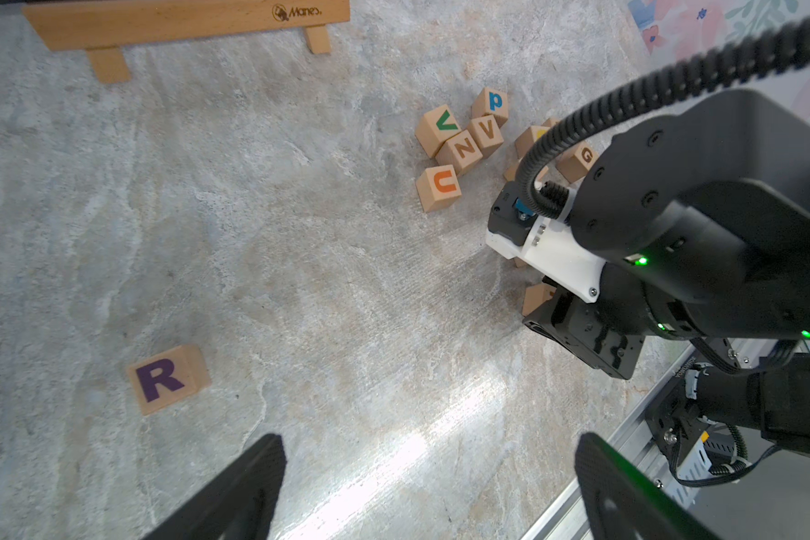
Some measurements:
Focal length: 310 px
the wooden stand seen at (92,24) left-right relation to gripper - left
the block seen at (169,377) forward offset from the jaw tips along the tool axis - 7.7 cm
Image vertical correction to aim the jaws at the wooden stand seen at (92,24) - up
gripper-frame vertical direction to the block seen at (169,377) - down
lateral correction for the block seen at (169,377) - left
